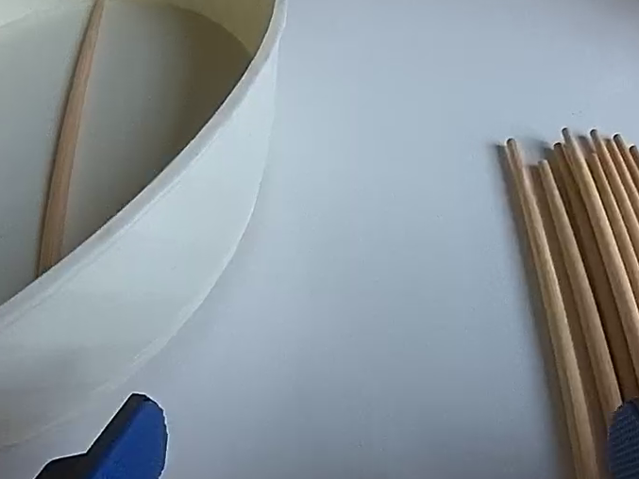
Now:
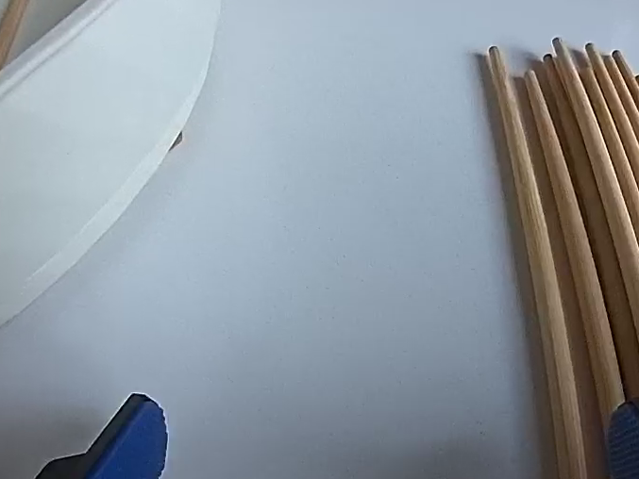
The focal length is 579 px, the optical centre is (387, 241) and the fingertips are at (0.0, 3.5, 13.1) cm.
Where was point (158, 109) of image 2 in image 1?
[232, 214]
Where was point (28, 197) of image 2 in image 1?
[138, 298]
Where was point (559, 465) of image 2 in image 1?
out of view
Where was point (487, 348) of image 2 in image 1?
[513, 411]
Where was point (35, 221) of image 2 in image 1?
[138, 316]
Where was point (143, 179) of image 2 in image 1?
[218, 274]
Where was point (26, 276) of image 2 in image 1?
[126, 362]
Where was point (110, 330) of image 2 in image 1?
[183, 401]
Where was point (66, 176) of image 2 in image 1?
[165, 278]
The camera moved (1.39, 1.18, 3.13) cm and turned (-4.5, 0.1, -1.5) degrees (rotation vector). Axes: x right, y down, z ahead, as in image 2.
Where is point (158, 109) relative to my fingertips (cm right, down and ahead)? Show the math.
Match in image 1: (232, 214)
Lens distortion: too large to triangulate
Estimated depth ≈ 14.7 cm
Right of the camera ≈ -6.3 cm
Down from the camera ≈ -3.6 cm
From the fingertips = (right, down, depth) - fingertips = (-6.3, -3.6, 14.7) - (0.0, 3.5, 13.1) = (-6.3, -7.1, 1.6) cm
Between the fingers? no
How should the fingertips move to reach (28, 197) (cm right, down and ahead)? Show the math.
Match in image 1: (138, 298)
Lens distortion: too large to triangulate
Estimated depth ≈ 11.2 cm
Right of the camera ≈ -8.1 cm
Down from the camera ≈ -1.0 cm
From the fingertips = (right, down, depth) - fingertips = (-8.1, -1.0, 11.2) - (0.0, 3.5, 13.1) = (-8.1, -4.5, -1.9) cm
Between the fingers? no
